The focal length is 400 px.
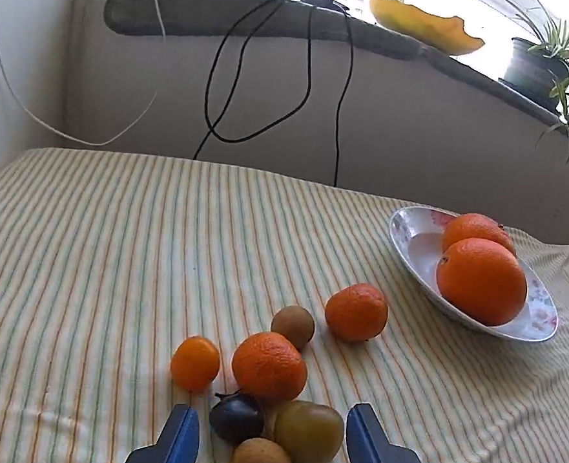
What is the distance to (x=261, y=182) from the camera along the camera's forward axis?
0.390m

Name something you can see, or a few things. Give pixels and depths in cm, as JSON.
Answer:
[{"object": "striped bench cloth", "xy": [22, 284], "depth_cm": 20.7}]

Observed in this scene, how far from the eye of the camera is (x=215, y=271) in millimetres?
266

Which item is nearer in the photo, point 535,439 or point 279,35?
point 535,439

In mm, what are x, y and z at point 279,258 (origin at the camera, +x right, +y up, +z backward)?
(-3, -20, -295)

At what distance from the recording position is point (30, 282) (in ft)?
0.685

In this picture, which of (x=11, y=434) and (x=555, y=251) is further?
(x=555, y=251)

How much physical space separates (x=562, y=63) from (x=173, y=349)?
0.705 metres

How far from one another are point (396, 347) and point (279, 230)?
13.4 centimetres

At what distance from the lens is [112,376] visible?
172 millimetres

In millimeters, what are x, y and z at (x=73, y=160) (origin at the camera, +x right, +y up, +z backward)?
(-204, 79, -347)

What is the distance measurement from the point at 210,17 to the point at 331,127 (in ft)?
0.735

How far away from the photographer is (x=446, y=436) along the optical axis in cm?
19.1

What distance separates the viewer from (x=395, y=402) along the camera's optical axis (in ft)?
0.665

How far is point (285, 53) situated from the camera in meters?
0.480

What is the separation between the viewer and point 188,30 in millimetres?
450

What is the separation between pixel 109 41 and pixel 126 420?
465 mm

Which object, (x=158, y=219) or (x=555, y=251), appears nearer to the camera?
(x=158, y=219)
